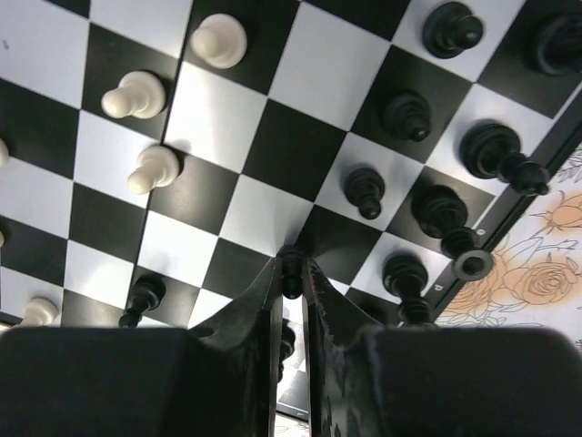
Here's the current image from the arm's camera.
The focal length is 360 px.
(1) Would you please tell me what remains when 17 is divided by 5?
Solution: A remainder of 2
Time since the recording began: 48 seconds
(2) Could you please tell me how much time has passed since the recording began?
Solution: 48 seconds have passed since the recording began.
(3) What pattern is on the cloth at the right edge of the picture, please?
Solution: Orange flowers
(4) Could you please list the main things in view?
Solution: Chessboard, chess pieces, gripper, patterned cloth
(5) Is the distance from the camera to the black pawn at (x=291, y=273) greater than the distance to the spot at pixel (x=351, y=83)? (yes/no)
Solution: Yes.
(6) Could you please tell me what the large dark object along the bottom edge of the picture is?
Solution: A gripper
